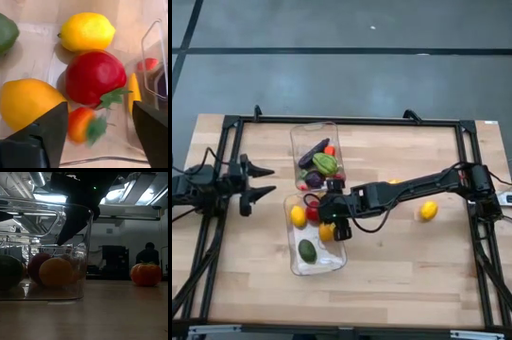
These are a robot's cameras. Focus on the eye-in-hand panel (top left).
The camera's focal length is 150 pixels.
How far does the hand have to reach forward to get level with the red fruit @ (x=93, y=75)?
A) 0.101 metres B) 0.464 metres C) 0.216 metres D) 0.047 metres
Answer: D
